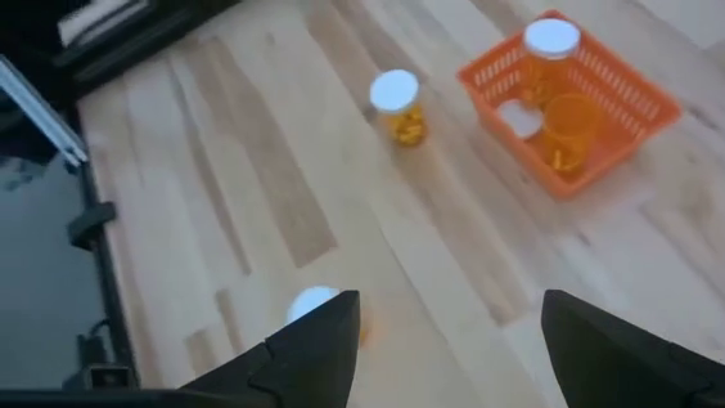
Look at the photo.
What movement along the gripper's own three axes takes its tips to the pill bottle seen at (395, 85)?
Left: 2.7 centimeters / up: 4.9 centimeters / forward: 29.9 centimeters.

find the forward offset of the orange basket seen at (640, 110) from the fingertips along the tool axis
26.3 centimeters.

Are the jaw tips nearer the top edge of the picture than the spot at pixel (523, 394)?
Yes.

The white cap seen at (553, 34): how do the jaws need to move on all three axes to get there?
Right: 10.7 centimeters / up: 9.1 centimeters / forward: 28.9 centimeters.

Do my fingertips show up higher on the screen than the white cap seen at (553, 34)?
No.

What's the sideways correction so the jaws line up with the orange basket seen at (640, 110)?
Right: 17.8 centimeters.

